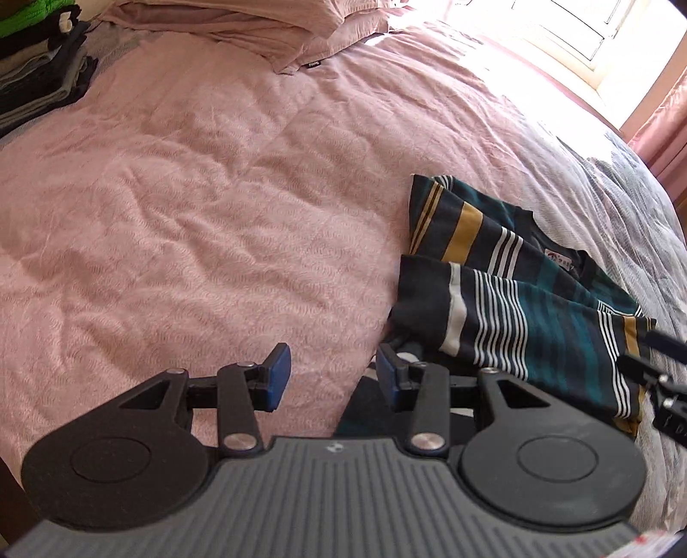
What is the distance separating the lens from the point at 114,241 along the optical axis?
0.291 metres

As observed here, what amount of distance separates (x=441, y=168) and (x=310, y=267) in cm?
25.3

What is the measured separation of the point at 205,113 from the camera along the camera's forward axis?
1.362 feet

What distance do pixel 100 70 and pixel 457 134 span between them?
0.767 m

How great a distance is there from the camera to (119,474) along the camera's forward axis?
43 mm

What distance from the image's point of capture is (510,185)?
461 millimetres

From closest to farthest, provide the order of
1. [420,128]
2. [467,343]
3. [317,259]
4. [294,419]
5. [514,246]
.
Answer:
[294,419], [467,343], [317,259], [514,246], [420,128]

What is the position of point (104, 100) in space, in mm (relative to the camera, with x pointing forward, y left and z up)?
(416, 427, 320)

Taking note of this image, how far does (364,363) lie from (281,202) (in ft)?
0.690

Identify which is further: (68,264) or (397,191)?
(397,191)

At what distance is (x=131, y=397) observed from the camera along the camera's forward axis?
73 mm

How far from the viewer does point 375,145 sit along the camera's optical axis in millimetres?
427

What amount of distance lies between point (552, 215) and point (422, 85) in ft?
1.198

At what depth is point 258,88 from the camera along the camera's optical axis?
1.537 ft

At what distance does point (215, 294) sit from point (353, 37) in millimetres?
663

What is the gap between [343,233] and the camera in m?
0.364

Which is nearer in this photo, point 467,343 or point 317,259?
point 467,343

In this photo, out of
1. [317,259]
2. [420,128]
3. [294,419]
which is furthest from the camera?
[420,128]

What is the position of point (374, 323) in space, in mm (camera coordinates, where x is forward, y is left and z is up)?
(300, -38, -48)

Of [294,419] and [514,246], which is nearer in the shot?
[294,419]

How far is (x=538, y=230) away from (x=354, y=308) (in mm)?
336

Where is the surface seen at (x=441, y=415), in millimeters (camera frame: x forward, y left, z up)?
(70, -26, -35)

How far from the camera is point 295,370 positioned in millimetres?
261
